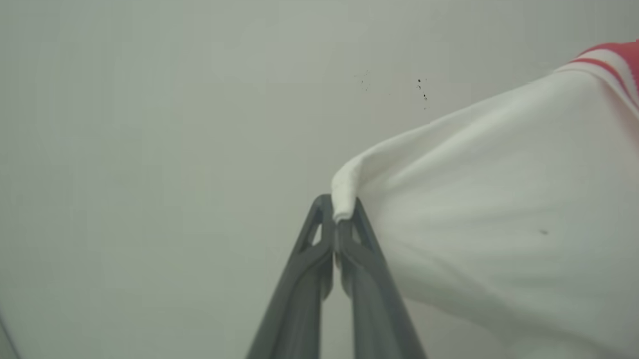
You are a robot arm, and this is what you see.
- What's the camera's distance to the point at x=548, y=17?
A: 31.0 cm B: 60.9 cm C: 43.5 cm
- C
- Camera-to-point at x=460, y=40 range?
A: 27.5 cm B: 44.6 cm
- B
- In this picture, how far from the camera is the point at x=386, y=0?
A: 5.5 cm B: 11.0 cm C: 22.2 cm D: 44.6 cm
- D
